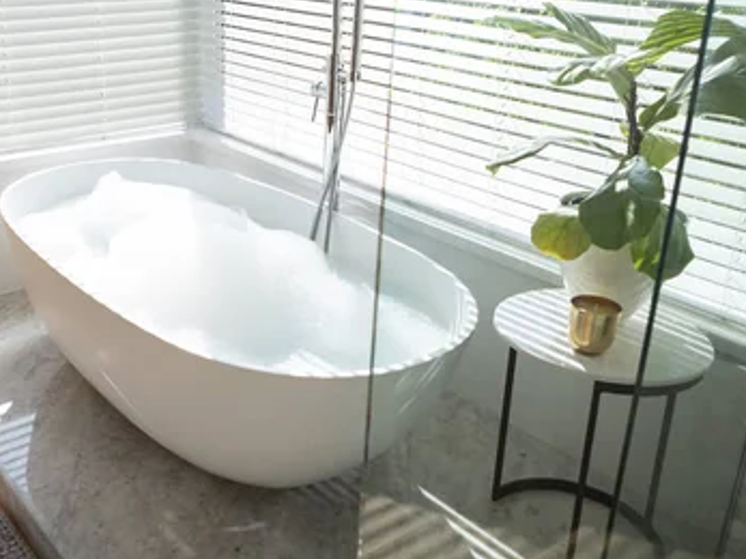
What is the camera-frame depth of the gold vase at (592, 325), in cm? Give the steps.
Edge pixels: (594, 295), (594, 356)
Physical size parallel to the image plane: about 11.9 cm
Apparent size = 356 - 295 = 61 px
Focal length: about 840 px
Distance = focal length * physical size / apparent size = 840 * 11.9 / 61 = 163.9 cm
